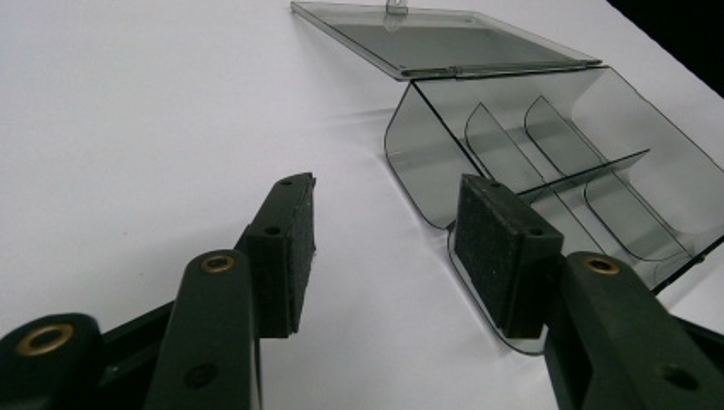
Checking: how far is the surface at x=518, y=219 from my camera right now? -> 83 mm
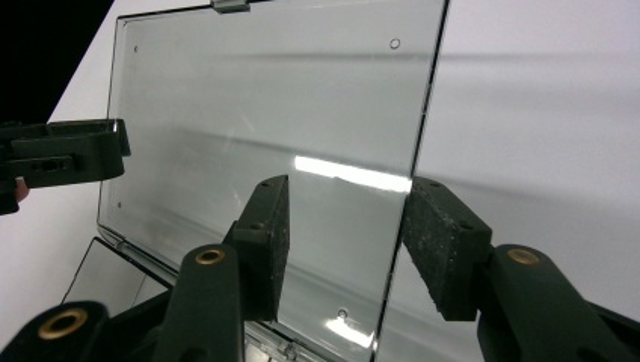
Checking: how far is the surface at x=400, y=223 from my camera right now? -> 157 mm
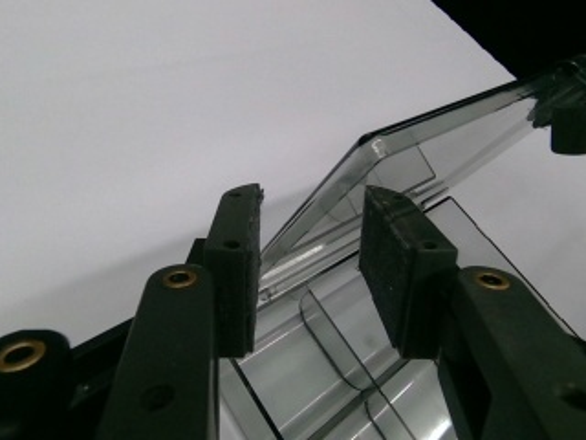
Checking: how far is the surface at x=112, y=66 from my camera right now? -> 291 mm
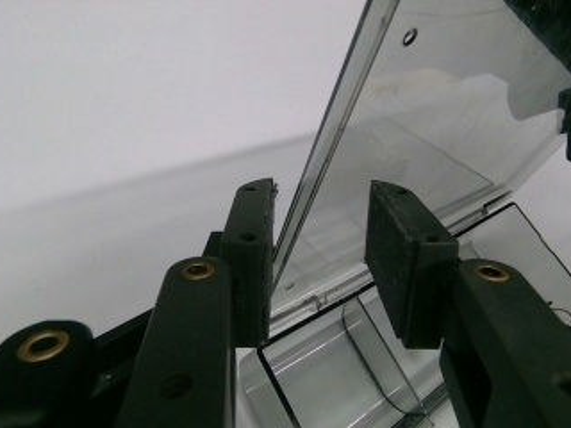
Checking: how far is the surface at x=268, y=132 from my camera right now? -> 252 mm
